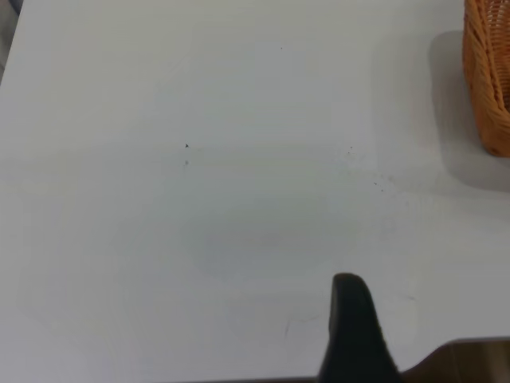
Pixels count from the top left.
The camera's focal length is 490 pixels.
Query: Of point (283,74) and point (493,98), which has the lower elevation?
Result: Point (283,74)
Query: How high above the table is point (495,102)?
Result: 3.4 in
